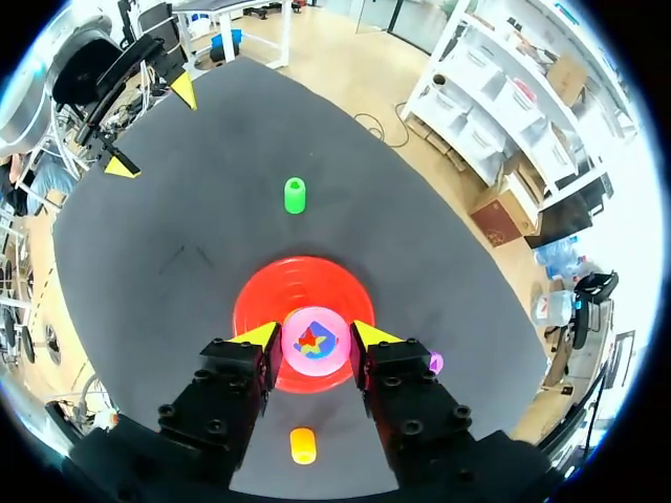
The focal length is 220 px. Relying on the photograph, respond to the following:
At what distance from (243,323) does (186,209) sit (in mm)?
184

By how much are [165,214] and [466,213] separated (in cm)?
150.8

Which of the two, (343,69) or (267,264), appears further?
(343,69)

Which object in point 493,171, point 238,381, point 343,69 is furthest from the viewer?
point 343,69

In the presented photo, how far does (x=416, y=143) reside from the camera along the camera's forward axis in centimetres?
131.1

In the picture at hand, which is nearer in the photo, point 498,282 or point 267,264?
point 267,264

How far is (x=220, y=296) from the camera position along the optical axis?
25.4 cm

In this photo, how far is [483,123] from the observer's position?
0.96 meters

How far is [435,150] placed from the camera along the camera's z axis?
4.323ft

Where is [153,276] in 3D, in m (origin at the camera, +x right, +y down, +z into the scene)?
(-0.241, 0.045, 0.246)

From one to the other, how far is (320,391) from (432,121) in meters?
1.59

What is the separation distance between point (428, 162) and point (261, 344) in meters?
1.51

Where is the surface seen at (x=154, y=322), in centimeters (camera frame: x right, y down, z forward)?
(-23.7, 10.9, 23.1)

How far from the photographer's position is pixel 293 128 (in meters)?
0.33

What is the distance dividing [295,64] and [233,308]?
6.580ft

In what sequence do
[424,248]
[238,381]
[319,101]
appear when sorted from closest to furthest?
[238,381] < [424,248] < [319,101]

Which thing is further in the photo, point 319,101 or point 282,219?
point 319,101

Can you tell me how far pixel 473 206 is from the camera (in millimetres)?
1237

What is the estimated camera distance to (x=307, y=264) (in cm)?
26.0

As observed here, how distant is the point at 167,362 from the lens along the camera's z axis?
22.0 cm

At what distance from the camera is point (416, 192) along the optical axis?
12.68 inches

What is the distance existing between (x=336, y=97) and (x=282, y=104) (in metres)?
1.29

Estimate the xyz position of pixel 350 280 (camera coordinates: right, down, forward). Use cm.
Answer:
(3.3, 4.3, 26.4)
